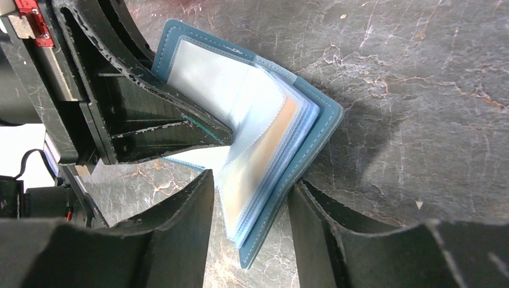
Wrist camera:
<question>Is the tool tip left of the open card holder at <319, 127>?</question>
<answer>yes</answer>
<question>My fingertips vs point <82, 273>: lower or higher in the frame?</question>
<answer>higher</answer>
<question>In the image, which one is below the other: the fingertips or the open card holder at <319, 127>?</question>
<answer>the fingertips</answer>
